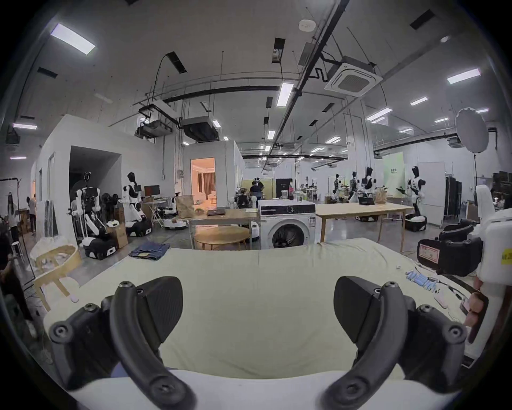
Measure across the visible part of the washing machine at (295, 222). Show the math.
Actual size ≈ 57.2 cm
Edges: (260, 224), (315, 222)
Apparent size = sqrt((315 - 260)^2 + (224 - 222)^2) = 55 px
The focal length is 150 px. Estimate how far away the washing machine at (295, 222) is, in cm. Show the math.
Depth = focal length * actual size / apparent size = 150 * 57.2 / 55 = 156.0 cm
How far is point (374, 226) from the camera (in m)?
3.03
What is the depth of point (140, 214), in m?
2.96
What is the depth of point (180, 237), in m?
3.00
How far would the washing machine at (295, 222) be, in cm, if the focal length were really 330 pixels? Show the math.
Depth = focal length * actual size / apparent size = 330 * 57.2 / 55 = 343.2 cm
